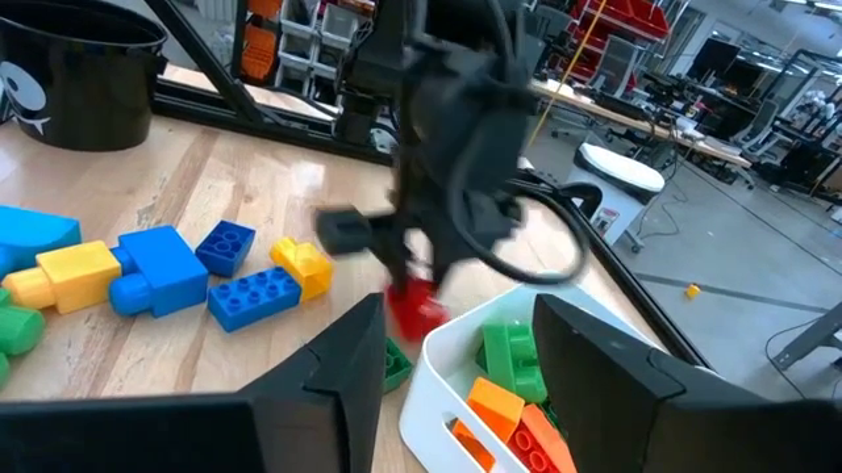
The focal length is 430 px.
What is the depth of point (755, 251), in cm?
361.0
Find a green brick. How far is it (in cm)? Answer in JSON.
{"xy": [513, 369], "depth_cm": 32.1}
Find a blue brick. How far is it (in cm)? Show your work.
Position in the image: (261, 294)
Edge pixels: (212, 313), (294, 281)
Apparent size = √((294 − 212)² + (313 − 281)²) = 88 px
Physical size ≈ 6.5 cm
Depth = focal length × physical size ÷ apparent size = 430 × 6.5 ÷ 88 = 31.8 cm
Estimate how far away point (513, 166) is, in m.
0.257
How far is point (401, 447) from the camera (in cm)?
29.2
